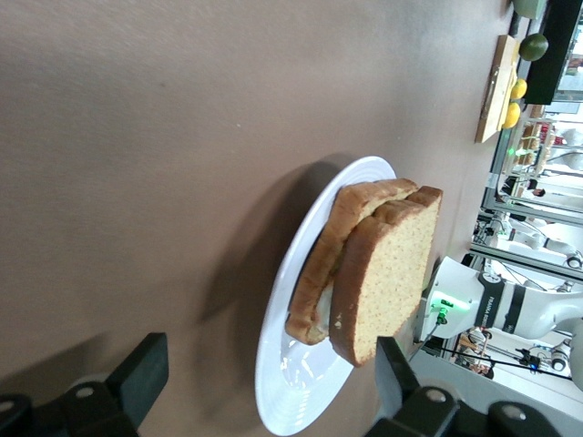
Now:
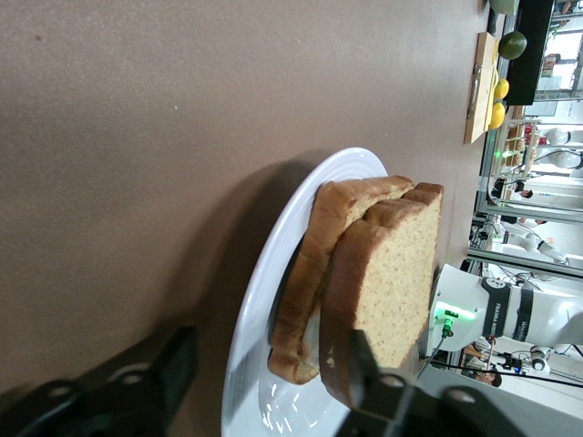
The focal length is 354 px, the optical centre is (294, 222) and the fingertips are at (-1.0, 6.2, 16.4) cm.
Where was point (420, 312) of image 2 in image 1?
[413, 295]
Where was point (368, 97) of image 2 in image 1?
[386, 105]
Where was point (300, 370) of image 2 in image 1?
[311, 333]
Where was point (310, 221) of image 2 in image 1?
[330, 215]
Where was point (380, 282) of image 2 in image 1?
[381, 267]
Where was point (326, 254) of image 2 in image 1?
[341, 242]
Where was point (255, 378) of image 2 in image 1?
[278, 337]
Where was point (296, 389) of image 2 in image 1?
[307, 348]
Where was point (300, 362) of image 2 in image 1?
[311, 327]
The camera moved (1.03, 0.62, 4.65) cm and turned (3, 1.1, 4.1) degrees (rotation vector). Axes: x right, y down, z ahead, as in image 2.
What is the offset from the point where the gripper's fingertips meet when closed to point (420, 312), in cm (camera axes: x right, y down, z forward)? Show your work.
Match in image 1: (413, 295)
Lens distortion: small
With the camera's turn undone = (413, 295) rotated by (-3, -1.1, -4.1) degrees = (412, 305)
Shift in x = 412 - 420 = -8 px, too small to triangulate
Depth ~ 25.4 cm
Right of the camera = (x - centre x) * depth / focal length = (420 - 294) * 25.4 / 354 = 9.0 cm
Down from the camera = (y - centre y) * depth / focal length = (312 - 222) * 25.4 / 354 = 6.5 cm
From the fingertips = (right, down, depth) - fingertips = (9.0, 6.5, 25.4) - (-1.0, 6.2, 16.4) = (10.0, 0.3, 9.0) cm
If I closed now, would that point be between the fingertips? no
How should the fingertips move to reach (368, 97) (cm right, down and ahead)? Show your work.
Match in image 1: (386, 105)
Lens distortion: small
With the camera's turn undone = (386, 105) rotated by (-3, -1.1, -4.1) degrees = (370, 120)
Shift in y = 120 - 97 = 23 px
Pixels from centre = 120 - 222 = -102 px
Depth = (focal length * move down - pixels from centre * move ahead) / shift = (354 * 0.62 - (-102) * 4.65) / 23 = (219.48 - (-474.3)) / 23 = 693.78 / 23 = 30.2 cm
Right of the camera = (x - centre x) * depth / focal length = (368 - 294) * 30.2 / 354 = 6.3 cm
Down from the camera = (y - centre y) * depth / focal length = (97 - 222) * 30.2 / 354 = -10.7 cm
From the fingertips = (right, down, depth) - fingertips = (6.3, -10.7, 30.2) - (-1.0, 6.2, 16.4) = (7.3, -16.9, 13.8) cm
If I closed now, would that point be between the fingertips? no
